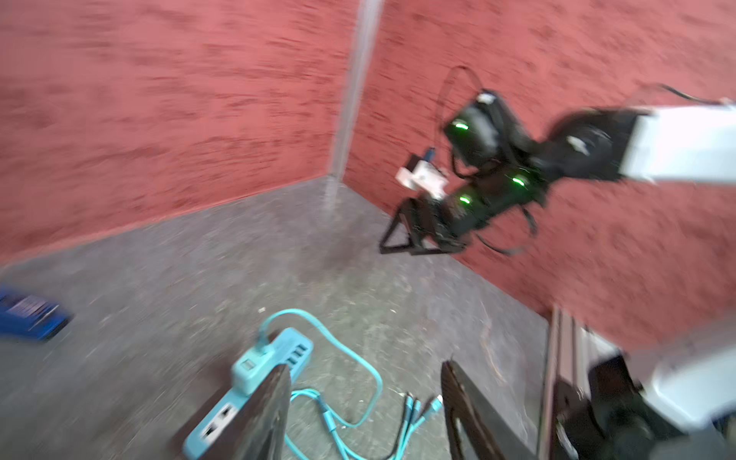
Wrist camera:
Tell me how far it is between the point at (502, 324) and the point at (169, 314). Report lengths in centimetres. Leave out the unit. 60.2
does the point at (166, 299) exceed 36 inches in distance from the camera Nope
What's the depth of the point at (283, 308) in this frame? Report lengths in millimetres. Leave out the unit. 434
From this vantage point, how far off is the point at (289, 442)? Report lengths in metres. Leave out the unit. 0.300
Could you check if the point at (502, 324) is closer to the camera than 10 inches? Nope
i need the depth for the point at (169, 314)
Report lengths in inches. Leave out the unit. 14.8
